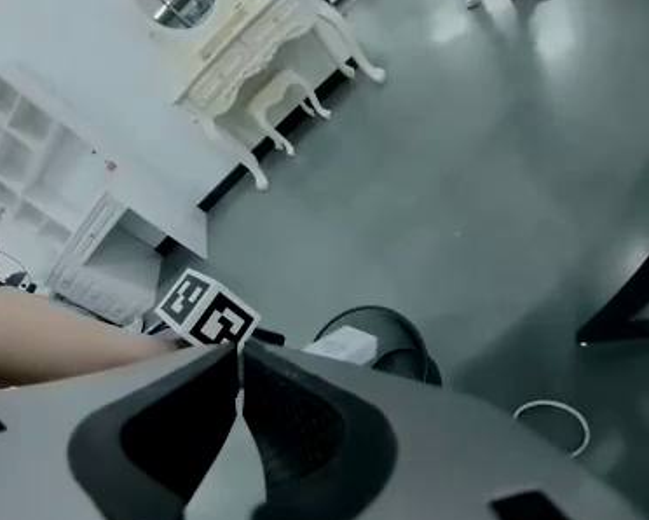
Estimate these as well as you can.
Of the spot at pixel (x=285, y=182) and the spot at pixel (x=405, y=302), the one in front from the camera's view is the spot at pixel (x=405, y=302).
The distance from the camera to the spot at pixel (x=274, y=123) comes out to 1.7 m.
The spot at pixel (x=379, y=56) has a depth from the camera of 1.6 m.
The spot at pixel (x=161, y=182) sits 1.6 m from the camera.
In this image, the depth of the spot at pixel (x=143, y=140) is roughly 1.4 m.
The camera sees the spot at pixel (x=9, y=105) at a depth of 0.7 m.
